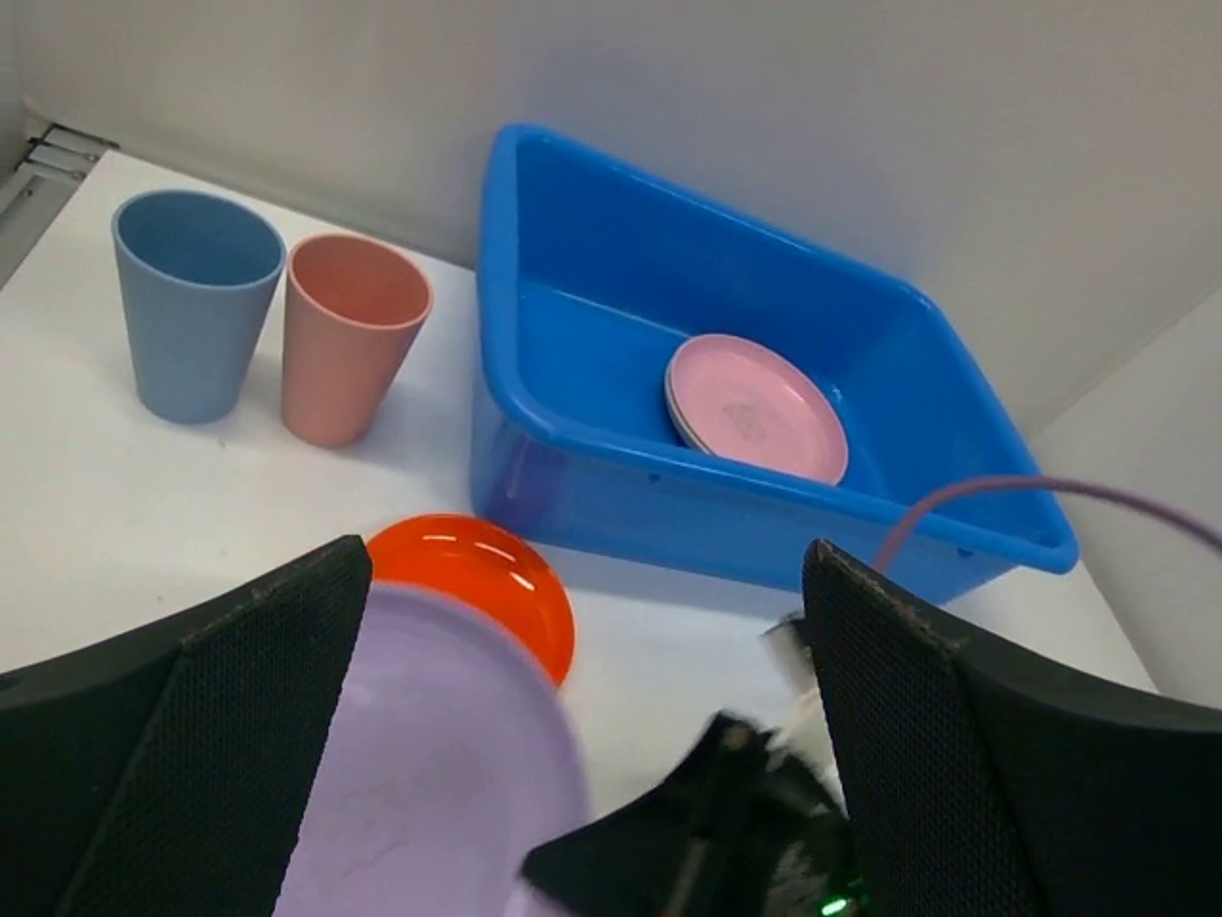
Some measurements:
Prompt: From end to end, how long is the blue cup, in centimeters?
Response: Probably 13.6cm.

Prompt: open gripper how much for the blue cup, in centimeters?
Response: roughly 8.2cm

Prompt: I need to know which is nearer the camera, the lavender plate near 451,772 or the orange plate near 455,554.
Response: The lavender plate is closer.

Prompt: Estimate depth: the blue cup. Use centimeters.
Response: I'd estimate 45.6cm.

